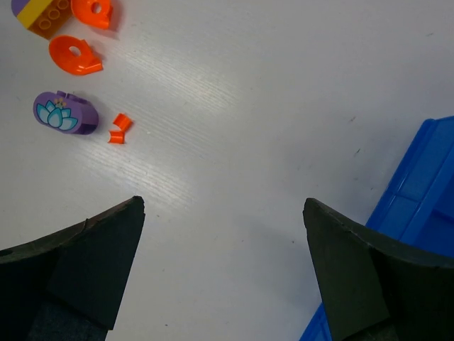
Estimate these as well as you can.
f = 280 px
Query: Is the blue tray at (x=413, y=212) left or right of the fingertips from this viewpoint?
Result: Right.
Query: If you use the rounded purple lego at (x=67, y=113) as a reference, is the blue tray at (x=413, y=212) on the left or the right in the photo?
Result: Right.
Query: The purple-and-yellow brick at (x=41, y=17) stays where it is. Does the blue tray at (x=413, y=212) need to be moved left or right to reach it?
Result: Left.
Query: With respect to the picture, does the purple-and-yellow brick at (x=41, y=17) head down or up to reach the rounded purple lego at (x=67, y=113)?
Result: Down.
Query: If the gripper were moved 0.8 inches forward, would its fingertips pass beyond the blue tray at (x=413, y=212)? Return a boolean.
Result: False
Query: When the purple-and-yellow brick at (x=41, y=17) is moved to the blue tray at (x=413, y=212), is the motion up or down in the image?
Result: Down.
